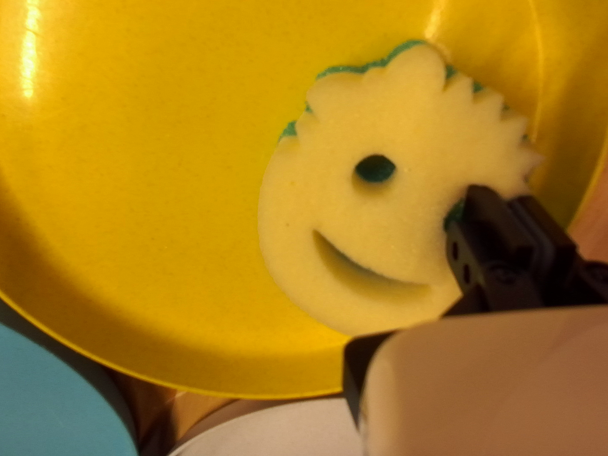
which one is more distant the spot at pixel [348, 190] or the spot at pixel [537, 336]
Of the spot at pixel [348, 190] and the spot at pixel [537, 336], the camera is farther from the spot at pixel [348, 190].
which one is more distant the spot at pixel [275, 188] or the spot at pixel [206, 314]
Of the spot at pixel [275, 188] and the spot at pixel [206, 314], the camera is farther from the spot at pixel [206, 314].
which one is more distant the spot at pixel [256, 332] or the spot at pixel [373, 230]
Of the spot at pixel [256, 332] and the spot at pixel [373, 230], the camera is farther from the spot at pixel [256, 332].
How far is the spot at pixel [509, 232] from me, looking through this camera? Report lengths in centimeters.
Seen from the camera, the spot at pixel [509, 232] lies at a depth of 12.0 centimeters.
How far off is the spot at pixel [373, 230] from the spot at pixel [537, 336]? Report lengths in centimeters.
The direct distance between the spot at pixel [537, 336] and the spot at pixel [373, 230] works out to 8.4 centimeters.
